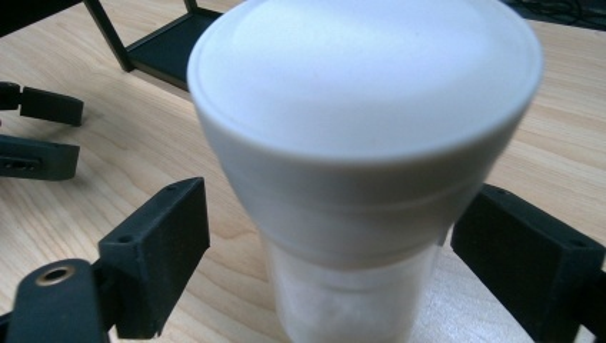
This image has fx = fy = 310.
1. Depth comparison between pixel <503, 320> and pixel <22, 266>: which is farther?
pixel <22, 266>
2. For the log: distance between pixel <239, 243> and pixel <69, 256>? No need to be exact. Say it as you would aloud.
ten centimetres
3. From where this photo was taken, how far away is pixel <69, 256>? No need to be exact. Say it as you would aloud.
eighteen centimetres
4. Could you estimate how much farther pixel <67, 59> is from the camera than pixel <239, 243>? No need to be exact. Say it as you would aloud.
fifteen centimetres
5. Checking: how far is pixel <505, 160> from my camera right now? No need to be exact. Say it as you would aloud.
twenty centimetres
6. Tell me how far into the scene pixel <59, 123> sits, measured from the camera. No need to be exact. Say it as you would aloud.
twenty-six centimetres
